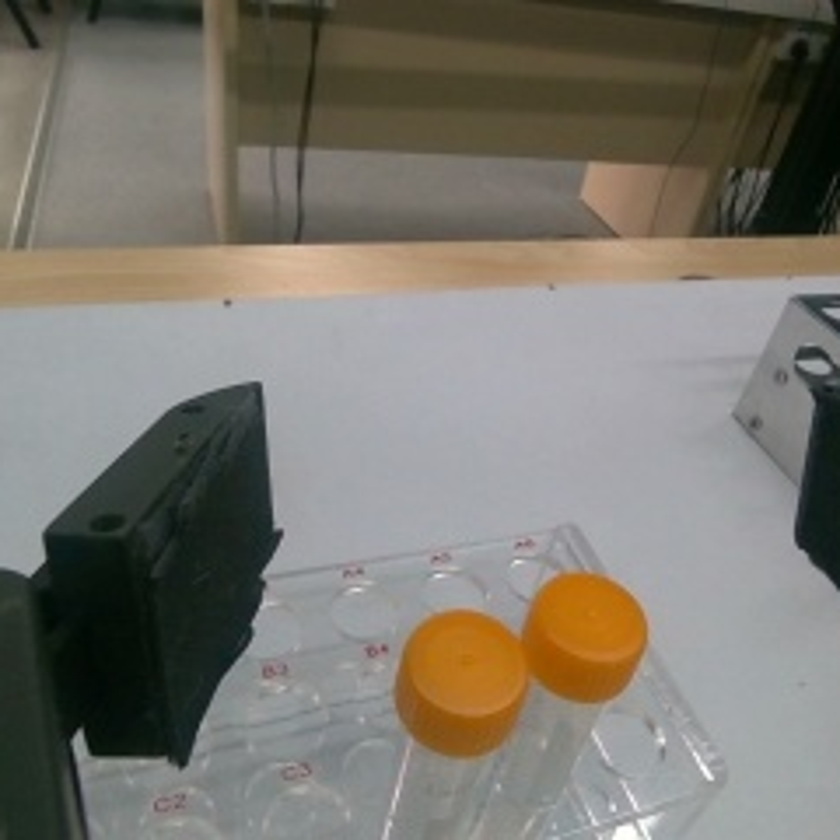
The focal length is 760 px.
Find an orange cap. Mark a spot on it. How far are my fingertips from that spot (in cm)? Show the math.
Where the fingertips would meet: pixel (527, 463), depth ~ 11.2 cm
Orange cap: pixel (586, 638), depth ~ 12.7 cm
Forward = object depth - fingertip depth = 12.7 - 11.2 = 1.5 cm
Right of the fingertips ~ 1.1 cm
Down from the fingertips ~ 3.0 cm
Total distance = sqrt(forward**2 + right**2 + down**2) = sqrt(1.5**2 + 1.1**2 + 3.0**2) = 3.5 cm
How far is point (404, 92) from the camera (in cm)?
148.1
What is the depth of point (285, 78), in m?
1.401
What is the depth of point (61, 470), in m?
0.297
